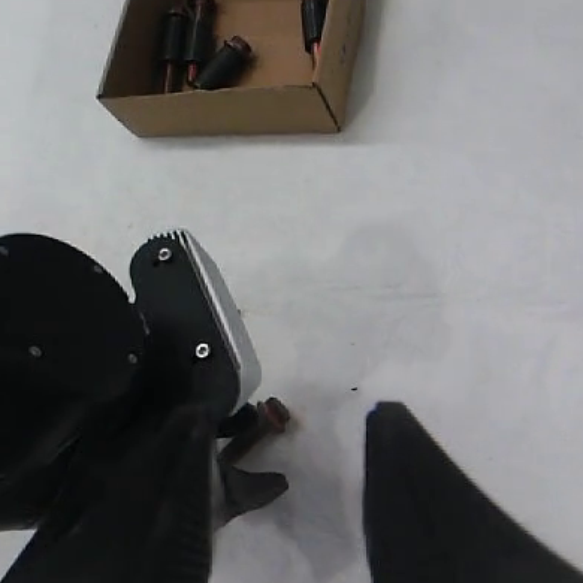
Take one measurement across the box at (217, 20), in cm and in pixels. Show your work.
Actual size ≈ 15.6 cm
Edge pixels: (120, 20), (362, 20)
Apparent size = 362 - 120 = 242 px
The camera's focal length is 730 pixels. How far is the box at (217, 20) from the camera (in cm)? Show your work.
Distance from the camera = focal length · actual size / apparent size = 730 · 15.6 / 242 = 47.1 cm
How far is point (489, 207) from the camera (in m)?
0.40
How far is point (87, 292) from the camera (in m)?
0.22
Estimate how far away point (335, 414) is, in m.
0.38
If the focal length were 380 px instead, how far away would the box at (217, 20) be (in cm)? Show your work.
Distance from the camera = focal length · actual size / apparent size = 380 · 15.6 / 242 = 24.5 cm
